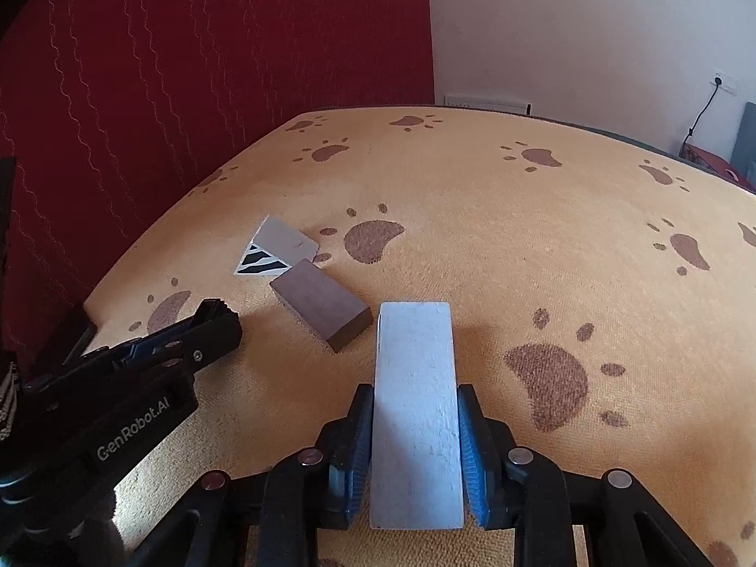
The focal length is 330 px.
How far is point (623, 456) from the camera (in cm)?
11.5
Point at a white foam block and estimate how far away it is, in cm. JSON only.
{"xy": [417, 490], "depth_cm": 9.3}
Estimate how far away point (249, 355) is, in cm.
16.1
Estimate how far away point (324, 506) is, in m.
0.063
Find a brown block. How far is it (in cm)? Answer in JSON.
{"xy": [330, 310], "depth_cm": 15.9}
